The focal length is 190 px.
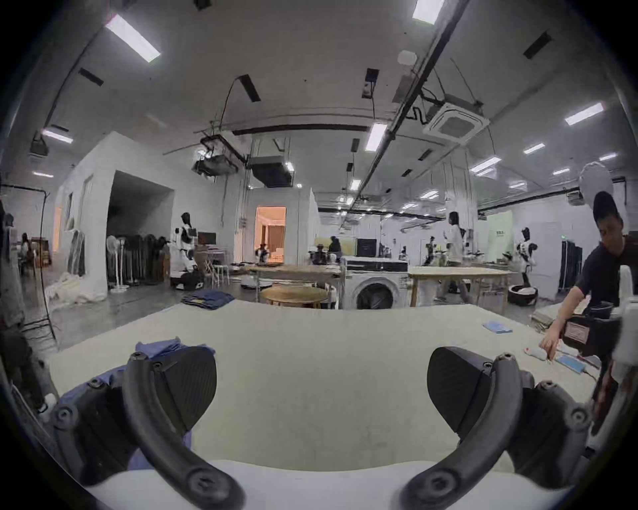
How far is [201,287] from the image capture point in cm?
338.1

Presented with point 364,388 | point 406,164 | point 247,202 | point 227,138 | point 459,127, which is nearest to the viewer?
point 364,388

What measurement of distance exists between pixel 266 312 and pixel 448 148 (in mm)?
8303

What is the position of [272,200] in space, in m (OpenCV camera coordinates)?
(-1.672, -1.998, 6.522)

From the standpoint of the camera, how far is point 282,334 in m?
0.730

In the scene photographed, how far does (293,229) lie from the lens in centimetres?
656.1

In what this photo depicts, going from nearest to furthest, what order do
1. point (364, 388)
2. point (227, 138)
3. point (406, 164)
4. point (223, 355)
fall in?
point (364, 388), point (223, 355), point (227, 138), point (406, 164)

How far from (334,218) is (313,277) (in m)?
7.310

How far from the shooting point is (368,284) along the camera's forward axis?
1614 mm

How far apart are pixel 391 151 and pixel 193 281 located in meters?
8.345

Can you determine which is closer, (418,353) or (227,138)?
(418,353)

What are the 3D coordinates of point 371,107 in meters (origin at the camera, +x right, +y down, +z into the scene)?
(1.550, -4.444, 4.416)

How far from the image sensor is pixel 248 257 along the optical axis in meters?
6.528

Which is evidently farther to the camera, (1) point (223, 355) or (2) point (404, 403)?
(1) point (223, 355)

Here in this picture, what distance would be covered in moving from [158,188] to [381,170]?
923.7 centimetres

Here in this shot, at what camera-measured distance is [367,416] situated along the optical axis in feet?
1.009

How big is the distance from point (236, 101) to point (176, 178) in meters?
2.897

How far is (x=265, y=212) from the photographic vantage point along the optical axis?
6734 millimetres

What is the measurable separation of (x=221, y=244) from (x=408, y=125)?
7523 mm

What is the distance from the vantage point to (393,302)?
1.627m

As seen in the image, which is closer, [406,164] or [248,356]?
[248,356]

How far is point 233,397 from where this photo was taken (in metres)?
0.335

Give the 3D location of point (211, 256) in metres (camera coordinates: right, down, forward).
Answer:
(-2.757, 0.013, 4.366)
